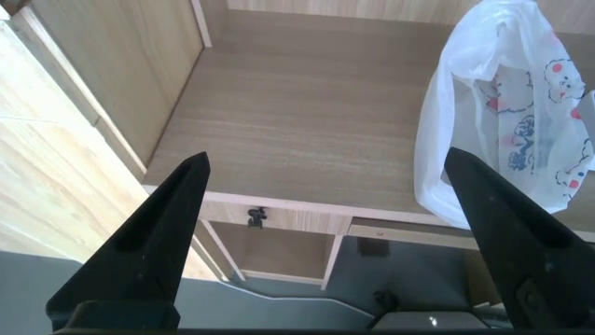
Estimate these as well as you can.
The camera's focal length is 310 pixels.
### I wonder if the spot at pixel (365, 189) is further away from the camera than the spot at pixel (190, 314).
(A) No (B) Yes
A

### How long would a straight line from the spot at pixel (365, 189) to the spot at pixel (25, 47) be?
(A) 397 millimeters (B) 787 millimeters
A

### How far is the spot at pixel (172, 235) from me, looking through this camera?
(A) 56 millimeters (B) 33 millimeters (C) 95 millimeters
C

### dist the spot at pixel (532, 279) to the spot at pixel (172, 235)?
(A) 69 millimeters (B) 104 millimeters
B

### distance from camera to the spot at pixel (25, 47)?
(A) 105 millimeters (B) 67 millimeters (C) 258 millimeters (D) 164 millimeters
C

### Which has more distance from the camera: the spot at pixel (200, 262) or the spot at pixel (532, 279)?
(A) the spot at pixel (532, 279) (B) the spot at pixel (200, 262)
B

